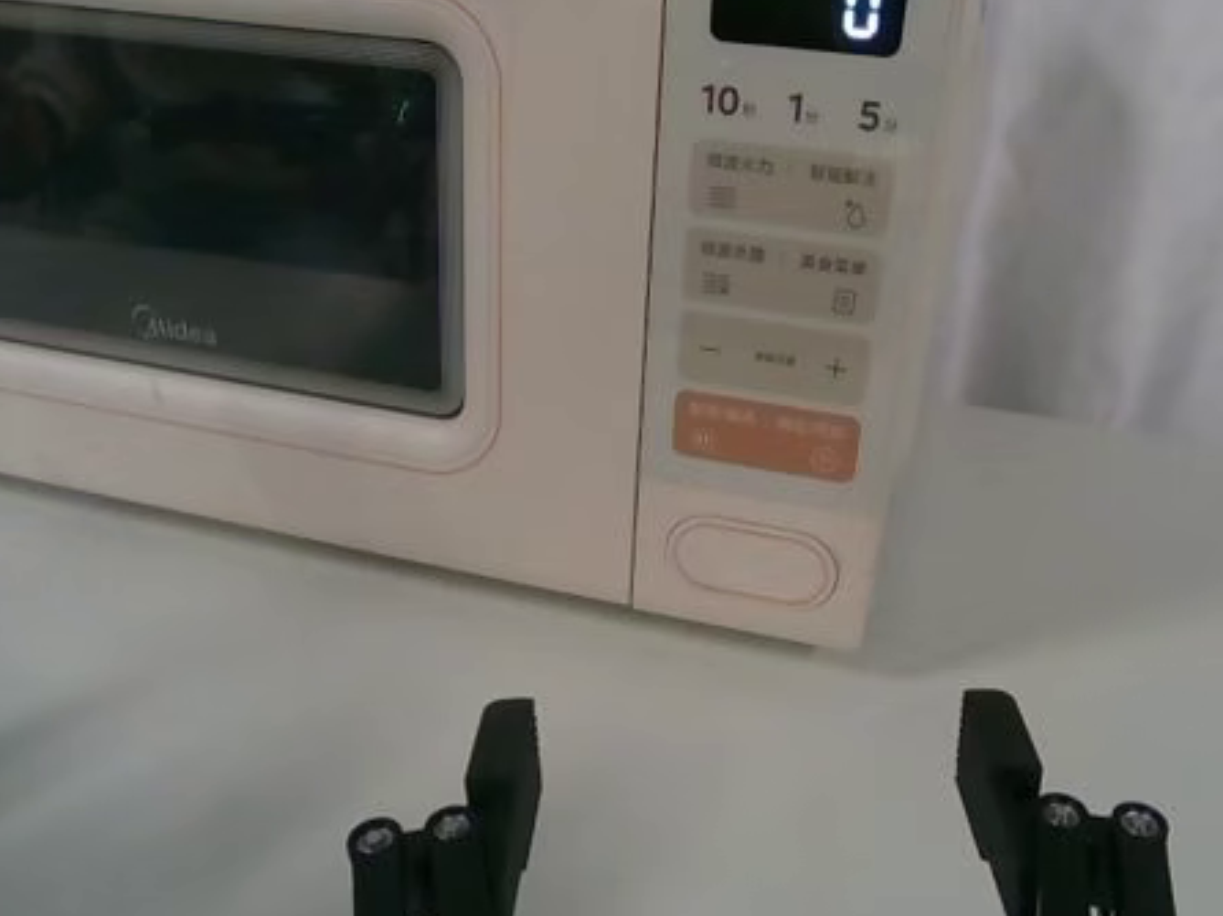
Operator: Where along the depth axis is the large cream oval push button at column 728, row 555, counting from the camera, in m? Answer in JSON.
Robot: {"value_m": 0.362}
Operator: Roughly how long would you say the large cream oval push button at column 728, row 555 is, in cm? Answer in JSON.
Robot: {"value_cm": 5.6}
